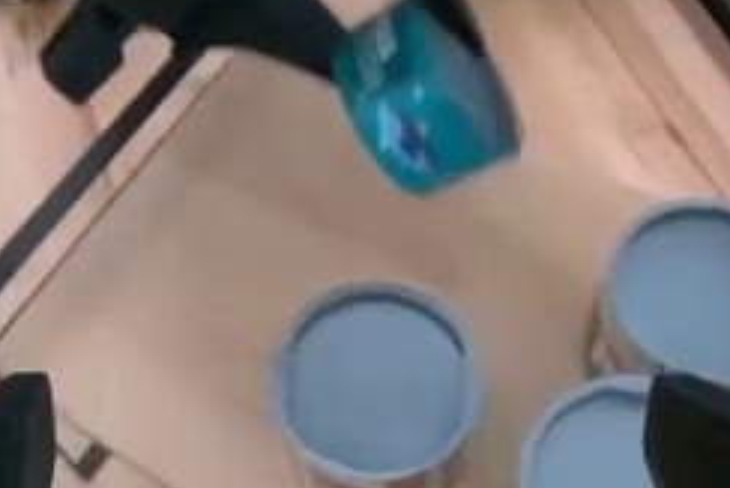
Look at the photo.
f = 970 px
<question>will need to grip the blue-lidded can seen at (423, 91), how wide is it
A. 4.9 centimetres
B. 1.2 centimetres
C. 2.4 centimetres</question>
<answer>A.</answer>
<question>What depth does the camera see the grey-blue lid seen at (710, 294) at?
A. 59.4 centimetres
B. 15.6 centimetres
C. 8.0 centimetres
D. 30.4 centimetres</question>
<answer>D.</answer>
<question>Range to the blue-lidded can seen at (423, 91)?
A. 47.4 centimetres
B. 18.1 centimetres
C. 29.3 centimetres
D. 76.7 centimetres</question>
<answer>C.</answer>
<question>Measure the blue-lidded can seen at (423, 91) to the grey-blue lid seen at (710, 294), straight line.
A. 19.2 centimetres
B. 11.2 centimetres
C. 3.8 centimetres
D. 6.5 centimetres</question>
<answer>B.</answer>
